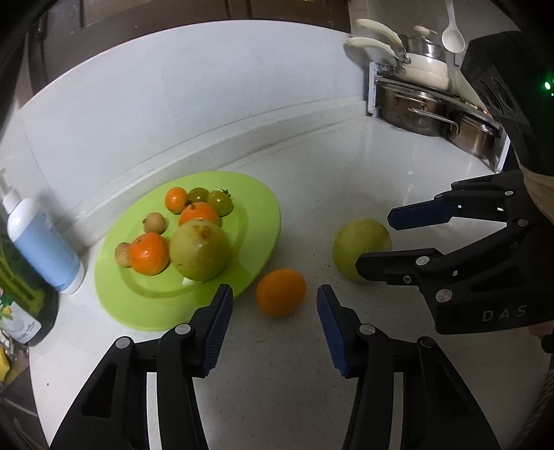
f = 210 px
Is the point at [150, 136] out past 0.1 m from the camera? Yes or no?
yes
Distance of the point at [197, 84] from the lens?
0.240 m
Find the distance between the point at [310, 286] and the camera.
0.168 m
